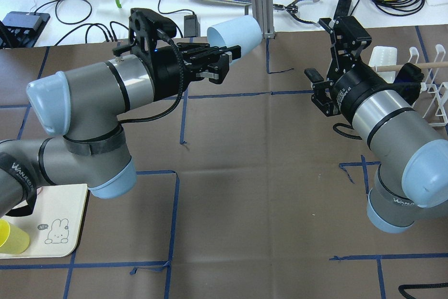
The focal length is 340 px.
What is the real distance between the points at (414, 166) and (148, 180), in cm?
69.4
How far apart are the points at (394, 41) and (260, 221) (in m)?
0.698
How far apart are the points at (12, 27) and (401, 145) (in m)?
1.462
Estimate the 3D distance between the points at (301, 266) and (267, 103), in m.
0.467
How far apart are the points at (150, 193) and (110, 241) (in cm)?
15.0
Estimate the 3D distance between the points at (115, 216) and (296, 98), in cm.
58.8
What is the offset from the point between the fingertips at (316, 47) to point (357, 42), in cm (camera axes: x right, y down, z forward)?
4.0, 3.4, -10.9
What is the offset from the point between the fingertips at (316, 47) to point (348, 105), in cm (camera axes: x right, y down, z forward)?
2.9, 12.2, -10.5
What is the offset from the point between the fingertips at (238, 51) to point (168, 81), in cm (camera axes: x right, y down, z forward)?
-9.9, 8.4, -10.4
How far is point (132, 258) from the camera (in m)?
0.803
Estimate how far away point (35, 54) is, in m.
1.098
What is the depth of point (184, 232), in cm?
82.9
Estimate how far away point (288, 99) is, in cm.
97.2
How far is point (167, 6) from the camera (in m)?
1.281
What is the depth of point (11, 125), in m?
0.992
